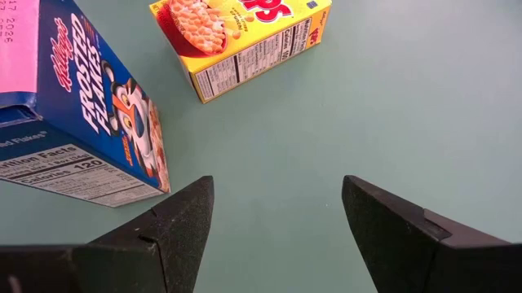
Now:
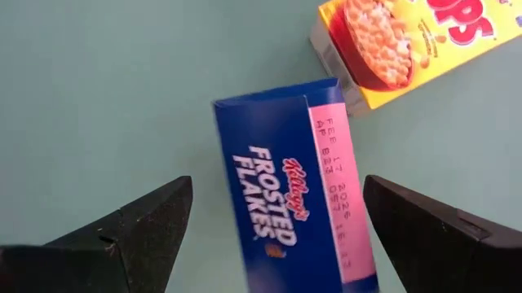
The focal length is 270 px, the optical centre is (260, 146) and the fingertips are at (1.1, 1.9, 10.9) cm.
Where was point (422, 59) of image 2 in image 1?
[234, 32]
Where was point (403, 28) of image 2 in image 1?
[217, 14]
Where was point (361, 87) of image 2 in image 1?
[181, 56]
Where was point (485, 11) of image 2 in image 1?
[283, 1]
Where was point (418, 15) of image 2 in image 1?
[230, 5]
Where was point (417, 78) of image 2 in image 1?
[230, 46]
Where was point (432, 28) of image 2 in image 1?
[242, 13]
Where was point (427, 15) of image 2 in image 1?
[237, 5]
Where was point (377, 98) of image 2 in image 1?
[195, 63]
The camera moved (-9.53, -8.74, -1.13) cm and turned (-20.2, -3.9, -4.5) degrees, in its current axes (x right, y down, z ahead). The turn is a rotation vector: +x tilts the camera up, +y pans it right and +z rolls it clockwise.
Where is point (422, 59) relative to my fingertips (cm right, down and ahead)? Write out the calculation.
Same point in image 1: (234, 32)
Lens distortion: small
With the camera's turn undone = (234, 32) rotated by (20.2, 3.9, 4.5) degrees = (264, -107)
Parallax in y = -107 - 59 = -166 px
Pixels from centre = -107 - 146 = -253 px
Depth = (focal length · move down - pixels from centre · move ahead) / parallax = (270 · (-8.74) - (-253) · (-1.13)) / (-166) = (-2359.8 - 285.89) / (-166) = -2645.69 / (-166) = 15.9 cm
Right of the camera ≈ 9.6 cm
Down from the camera ≈ -5.3 cm
Offset = (right, down, depth) - fingertips = (9.6, -5.3, 15.9) - (1.1, 1.9, 10.9) = (8.5, -7.2, 5.0) cm
If I closed now, would that point be between the fingertips? no
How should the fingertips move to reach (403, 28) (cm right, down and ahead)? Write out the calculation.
Same point in image 1: (217, 14)
Lens distortion: small
With the camera's turn undone = (217, 14) rotated by (20.2, 3.9, 4.5) degrees = (244, -137)
Parallax in y = -137 - 28 = -165 px
Pixels from centre = -137 - 146 = -283 px
Depth = (focal length · move down - pixels from centre · move ahead) / parallax = (270 · (-8.74) - (-283) · (-1.13)) / (-165) = (-2359.8 - 319.79) / (-165) = -2679.59 / (-165) = 16.2 cm
Right of the camera ≈ 8.7 cm
Down from the camera ≈ -7.2 cm
Offset = (right, down, depth) - fingertips = (8.7, -7.2, 16.2) - (1.1, 1.9, 10.9) = (7.6, -9.1, 5.3) cm
If I closed now, would that point be between the fingertips? no
